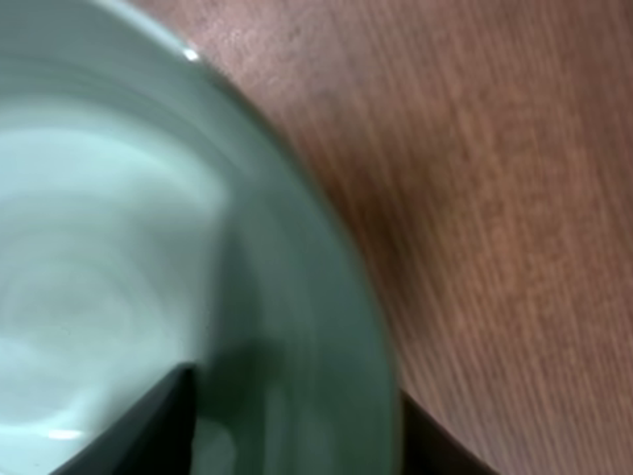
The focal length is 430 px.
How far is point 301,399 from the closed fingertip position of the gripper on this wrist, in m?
0.013

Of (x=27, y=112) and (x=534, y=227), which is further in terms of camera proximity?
(x=534, y=227)

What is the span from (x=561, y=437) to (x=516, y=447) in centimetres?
1.3

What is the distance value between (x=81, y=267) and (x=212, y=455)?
0.056 meters

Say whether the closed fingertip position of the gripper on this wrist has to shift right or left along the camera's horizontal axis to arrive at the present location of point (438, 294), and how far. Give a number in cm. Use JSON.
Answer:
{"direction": "right", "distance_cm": 3.8}

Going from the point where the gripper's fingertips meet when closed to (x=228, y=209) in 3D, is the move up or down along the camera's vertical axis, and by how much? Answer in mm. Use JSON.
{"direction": "up", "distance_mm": 40}

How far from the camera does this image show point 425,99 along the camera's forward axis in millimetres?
97

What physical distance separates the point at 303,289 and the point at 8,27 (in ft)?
0.276

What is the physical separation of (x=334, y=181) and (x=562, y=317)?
6.8 centimetres

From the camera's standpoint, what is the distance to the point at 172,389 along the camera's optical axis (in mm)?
78

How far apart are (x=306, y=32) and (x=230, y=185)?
0.119ft

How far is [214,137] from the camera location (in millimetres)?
92

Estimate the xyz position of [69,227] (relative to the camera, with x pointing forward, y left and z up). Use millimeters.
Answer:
(92, 56, 2)

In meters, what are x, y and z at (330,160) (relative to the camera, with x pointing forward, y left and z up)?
(0.096, -0.003, 0.017)

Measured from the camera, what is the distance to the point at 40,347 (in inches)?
3.79

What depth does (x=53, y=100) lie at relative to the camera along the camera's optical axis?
0.086m

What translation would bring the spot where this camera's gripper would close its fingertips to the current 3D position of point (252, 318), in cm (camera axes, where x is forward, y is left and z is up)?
(0.5, 0.6, 1.5)

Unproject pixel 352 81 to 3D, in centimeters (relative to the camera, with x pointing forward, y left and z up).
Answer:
(9.4, -0.8, 3.4)

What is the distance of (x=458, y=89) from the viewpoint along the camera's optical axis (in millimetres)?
97

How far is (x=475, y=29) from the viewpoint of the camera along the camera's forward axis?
0.096m

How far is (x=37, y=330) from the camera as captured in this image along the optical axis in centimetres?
9.6

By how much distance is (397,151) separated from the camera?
98mm

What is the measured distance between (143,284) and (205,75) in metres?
0.049

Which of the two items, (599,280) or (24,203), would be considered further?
(599,280)

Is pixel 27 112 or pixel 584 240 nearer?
pixel 27 112
